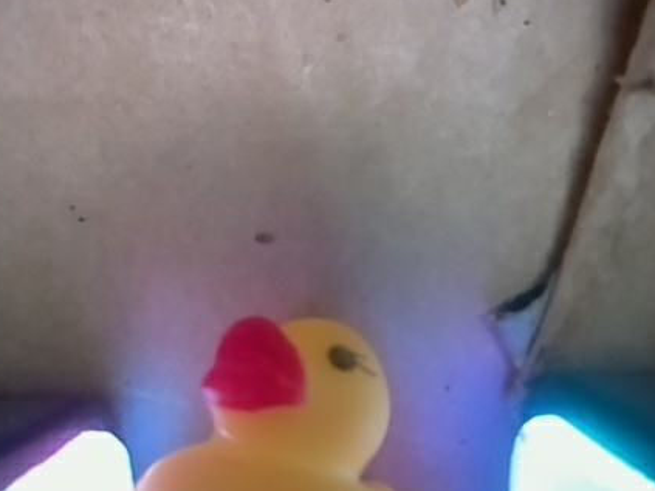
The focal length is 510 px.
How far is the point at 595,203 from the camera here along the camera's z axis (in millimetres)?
58

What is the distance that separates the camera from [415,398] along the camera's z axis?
61mm

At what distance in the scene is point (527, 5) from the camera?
2.14 inches

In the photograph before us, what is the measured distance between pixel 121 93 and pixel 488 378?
0.053 metres

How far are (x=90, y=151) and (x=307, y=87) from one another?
2.4cm

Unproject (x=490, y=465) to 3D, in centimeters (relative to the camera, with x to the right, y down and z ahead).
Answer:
(2.0, 2.7, 6.3)

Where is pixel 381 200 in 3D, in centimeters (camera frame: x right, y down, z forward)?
(0.6, -0.5, 5.7)

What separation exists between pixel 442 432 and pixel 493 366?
10mm

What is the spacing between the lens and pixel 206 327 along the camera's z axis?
0.188 feet

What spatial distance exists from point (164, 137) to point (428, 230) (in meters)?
0.030

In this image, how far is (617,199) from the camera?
58mm

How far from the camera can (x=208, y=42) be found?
52 mm

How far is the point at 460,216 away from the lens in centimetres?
5.8

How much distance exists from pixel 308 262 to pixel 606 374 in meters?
0.038

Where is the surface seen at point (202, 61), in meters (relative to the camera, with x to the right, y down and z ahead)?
(-0.013, -0.019, 0.052)

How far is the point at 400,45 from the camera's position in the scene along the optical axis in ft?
0.177

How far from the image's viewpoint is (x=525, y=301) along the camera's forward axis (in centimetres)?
6.0
